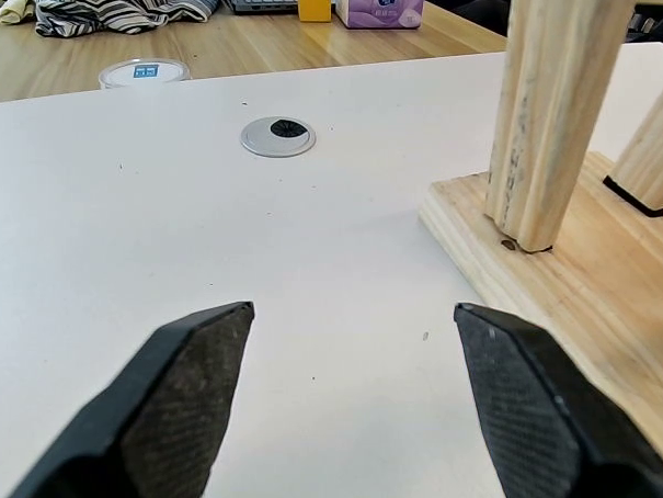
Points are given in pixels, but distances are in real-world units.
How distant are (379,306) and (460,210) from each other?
72 mm

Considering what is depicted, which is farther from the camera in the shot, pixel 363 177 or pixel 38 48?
pixel 38 48

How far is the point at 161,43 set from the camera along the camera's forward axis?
463mm

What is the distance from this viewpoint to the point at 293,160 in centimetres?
26.1

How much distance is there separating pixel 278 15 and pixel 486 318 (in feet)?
2.115

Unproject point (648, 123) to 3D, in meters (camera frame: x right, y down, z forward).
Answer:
(0.172, -0.068, 0.178)

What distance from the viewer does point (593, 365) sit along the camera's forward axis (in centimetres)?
12.4

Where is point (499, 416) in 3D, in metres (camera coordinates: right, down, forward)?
(0.037, 0.037, 0.068)

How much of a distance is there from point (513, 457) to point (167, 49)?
54.0 cm

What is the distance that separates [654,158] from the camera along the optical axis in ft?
0.582

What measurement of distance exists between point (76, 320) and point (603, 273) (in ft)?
0.834

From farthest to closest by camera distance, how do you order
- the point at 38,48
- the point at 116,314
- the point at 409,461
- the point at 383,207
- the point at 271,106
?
1. the point at 38,48
2. the point at 271,106
3. the point at 383,207
4. the point at 116,314
5. the point at 409,461

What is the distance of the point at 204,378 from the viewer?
0.226 ft

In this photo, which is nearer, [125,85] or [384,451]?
[384,451]

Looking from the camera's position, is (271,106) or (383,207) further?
(271,106)

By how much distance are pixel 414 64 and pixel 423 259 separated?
31.6 cm

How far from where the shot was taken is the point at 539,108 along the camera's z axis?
0.417 feet

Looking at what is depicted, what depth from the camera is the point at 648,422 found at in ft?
0.356

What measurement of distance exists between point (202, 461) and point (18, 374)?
5.10 inches

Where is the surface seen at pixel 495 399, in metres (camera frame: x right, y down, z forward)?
(0.037, 0.034, 0.070)

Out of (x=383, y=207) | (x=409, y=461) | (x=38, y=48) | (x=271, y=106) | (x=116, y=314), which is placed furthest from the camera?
(x=38, y=48)

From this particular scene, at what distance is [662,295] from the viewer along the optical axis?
148mm

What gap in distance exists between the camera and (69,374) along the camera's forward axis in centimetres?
14.1
